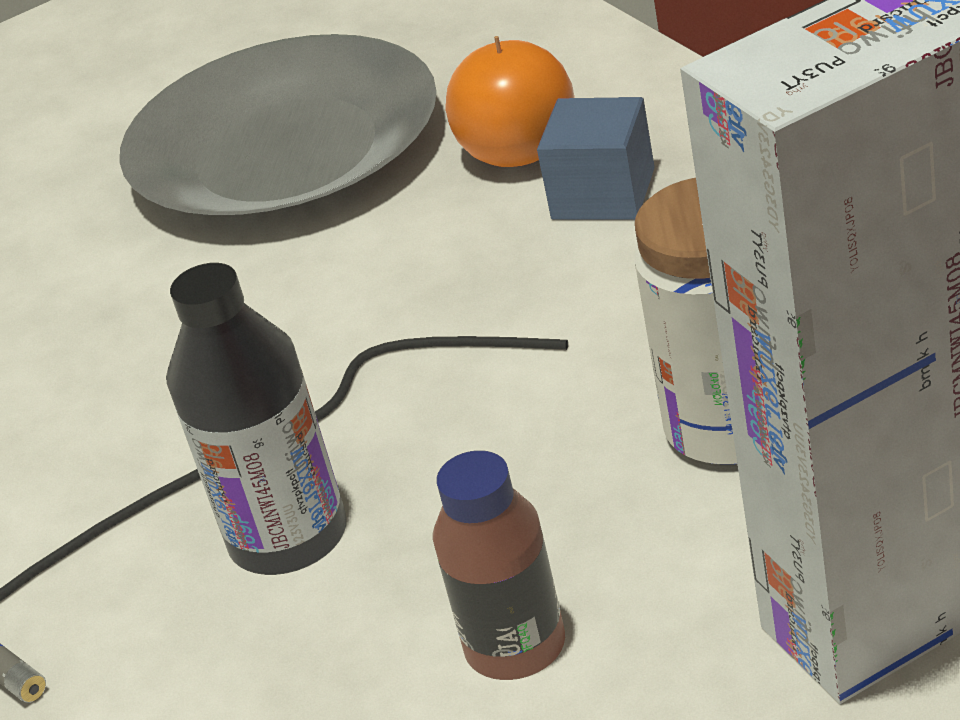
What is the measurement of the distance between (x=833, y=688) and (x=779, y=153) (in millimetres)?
265

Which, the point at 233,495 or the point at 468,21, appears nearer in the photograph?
the point at 233,495

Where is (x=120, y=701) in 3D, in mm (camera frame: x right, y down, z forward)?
(-161, 153, 923)

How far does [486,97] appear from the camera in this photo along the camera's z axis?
1157 mm

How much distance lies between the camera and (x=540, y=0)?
1.349 m

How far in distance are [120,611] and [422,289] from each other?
0.851ft

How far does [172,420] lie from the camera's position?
1075 millimetres

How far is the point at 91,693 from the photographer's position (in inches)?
36.64

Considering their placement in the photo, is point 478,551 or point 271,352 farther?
point 271,352

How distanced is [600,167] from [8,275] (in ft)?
1.176

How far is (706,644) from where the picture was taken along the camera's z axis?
885 mm

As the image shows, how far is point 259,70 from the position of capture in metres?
1.313

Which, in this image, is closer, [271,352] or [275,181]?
[271,352]

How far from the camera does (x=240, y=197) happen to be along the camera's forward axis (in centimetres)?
122.3

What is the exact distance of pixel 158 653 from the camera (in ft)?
3.093

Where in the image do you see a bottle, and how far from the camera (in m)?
[251,427], 0.914 m

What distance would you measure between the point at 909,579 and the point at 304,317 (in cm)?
41.5

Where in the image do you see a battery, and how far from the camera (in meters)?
(20, 677), 0.927 meters

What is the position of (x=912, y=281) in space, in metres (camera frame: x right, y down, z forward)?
(0.155, -0.028, 0.741)
